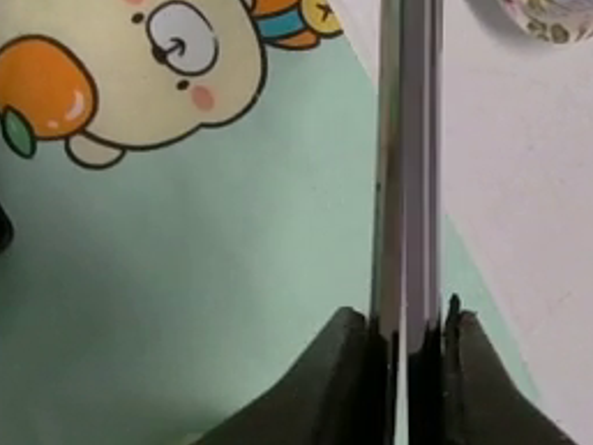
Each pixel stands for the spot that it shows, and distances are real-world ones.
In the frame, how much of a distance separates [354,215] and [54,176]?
8.1 centimetres

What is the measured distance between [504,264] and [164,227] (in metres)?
0.11

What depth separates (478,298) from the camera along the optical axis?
0.921ft

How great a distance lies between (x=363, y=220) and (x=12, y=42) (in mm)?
102

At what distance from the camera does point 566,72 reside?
0.27m

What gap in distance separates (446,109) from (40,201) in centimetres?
11.3

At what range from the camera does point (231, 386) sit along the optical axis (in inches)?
10.35

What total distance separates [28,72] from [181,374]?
3.51 inches

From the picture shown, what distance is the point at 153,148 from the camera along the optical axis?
24.1 centimetres

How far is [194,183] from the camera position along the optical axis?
0.25 meters

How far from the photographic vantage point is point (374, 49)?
0.823ft

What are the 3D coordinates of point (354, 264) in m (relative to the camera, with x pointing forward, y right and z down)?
(0.265, 0.017, 0.012)

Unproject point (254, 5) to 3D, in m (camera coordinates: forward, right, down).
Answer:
(0.239, -0.010, -0.056)

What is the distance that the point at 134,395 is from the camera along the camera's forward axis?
10.05 inches

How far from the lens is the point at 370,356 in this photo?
4.93 inches

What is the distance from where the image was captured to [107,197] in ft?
0.79

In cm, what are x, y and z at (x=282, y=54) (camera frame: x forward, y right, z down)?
(24.4, -0.3, -4.5)

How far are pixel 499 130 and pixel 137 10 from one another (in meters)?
0.11
